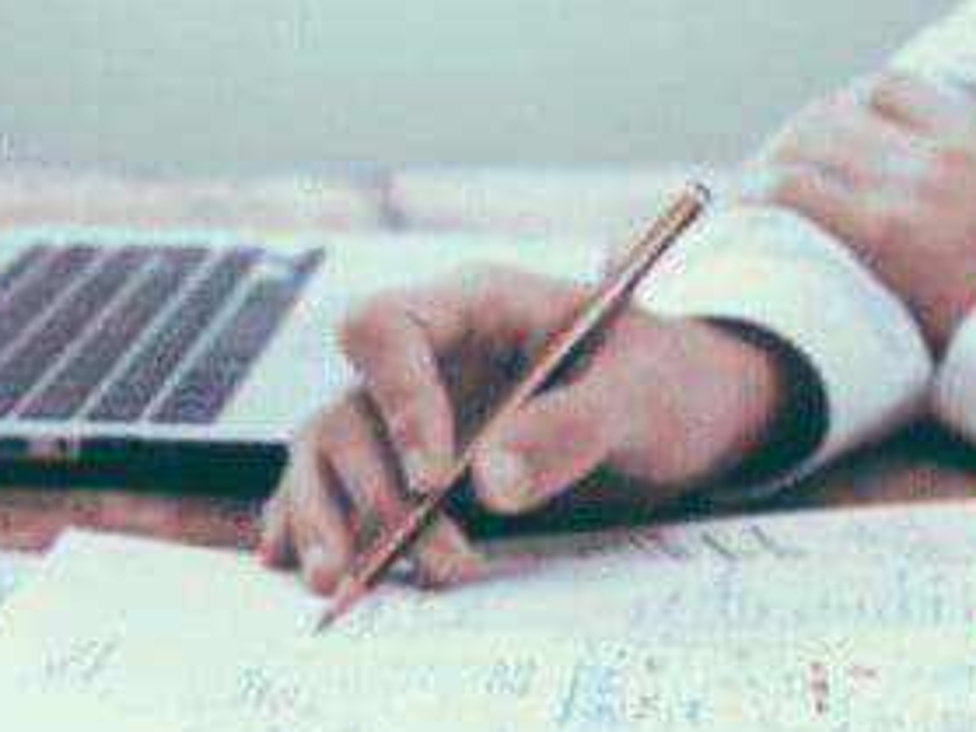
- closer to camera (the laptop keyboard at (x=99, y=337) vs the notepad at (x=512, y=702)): notepad
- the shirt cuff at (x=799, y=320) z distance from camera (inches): 37
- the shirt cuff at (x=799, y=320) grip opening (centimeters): 7
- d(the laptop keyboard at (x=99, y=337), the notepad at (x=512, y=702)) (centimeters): 26
